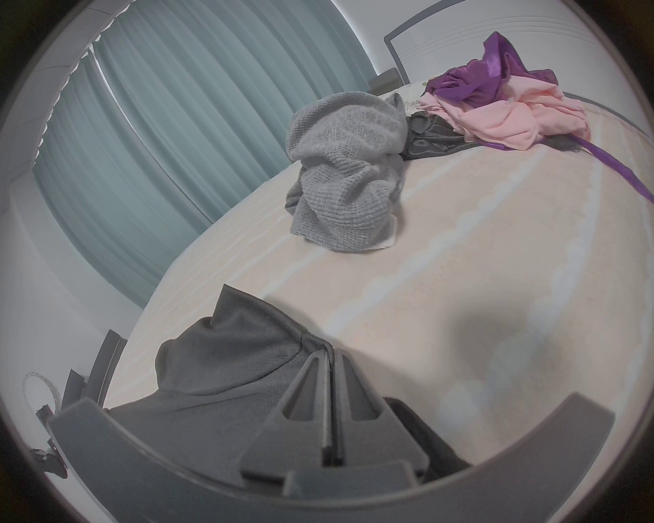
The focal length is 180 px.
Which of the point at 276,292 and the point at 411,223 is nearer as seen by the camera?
the point at 411,223

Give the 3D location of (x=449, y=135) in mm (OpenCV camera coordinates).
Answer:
(172, -175, 182)

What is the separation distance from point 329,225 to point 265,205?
1.246 ft

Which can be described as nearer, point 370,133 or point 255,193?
point 370,133

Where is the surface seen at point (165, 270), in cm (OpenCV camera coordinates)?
(-163.3, 9.6, 139.6)

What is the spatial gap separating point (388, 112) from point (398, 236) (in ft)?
0.594

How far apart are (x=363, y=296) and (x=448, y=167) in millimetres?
182

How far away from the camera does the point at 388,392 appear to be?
2.69 inches

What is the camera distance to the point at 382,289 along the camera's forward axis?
4.30 inches

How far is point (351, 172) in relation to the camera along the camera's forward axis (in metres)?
0.118

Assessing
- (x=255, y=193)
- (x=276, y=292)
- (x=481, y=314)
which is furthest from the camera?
(x=255, y=193)

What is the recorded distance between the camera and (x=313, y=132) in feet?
0.523

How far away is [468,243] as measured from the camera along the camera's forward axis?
0.097 metres

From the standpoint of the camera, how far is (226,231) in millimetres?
520

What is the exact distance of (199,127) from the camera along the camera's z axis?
33.62 inches

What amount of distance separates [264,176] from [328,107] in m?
1.193

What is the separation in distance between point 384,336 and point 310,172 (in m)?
0.144

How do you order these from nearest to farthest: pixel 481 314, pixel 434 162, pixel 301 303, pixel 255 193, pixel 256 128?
pixel 481 314
pixel 301 303
pixel 434 162
pixel 255 193
pixel 256 128

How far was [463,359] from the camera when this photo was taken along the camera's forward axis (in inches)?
2.40

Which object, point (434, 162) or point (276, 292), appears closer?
point (276, 292)

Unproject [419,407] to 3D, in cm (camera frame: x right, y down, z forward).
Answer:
(4.0, 6.4, 5.7)

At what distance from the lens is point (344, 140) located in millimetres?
131

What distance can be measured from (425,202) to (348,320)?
0.408 feet
